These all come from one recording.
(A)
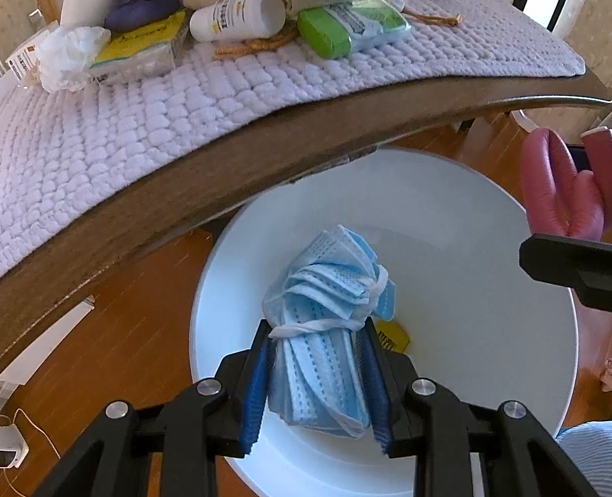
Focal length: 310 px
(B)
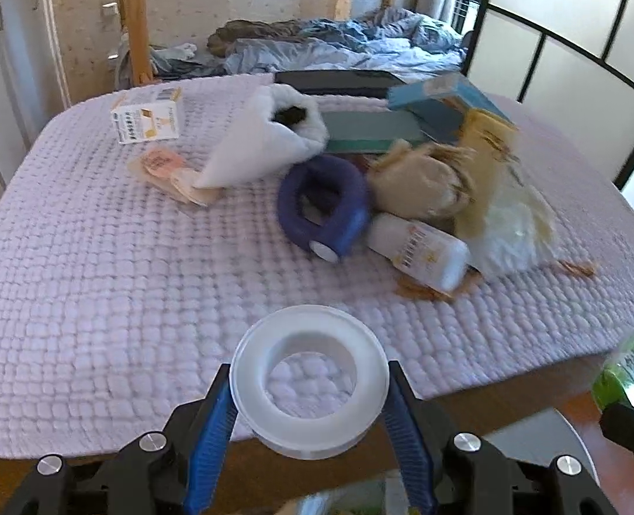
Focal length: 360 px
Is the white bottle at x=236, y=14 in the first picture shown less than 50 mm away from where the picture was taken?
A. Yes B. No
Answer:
B
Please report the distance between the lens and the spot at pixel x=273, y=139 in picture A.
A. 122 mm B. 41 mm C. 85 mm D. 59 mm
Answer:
A
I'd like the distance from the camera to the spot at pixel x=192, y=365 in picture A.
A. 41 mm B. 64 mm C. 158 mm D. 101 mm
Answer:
C
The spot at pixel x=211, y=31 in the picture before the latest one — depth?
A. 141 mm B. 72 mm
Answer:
A
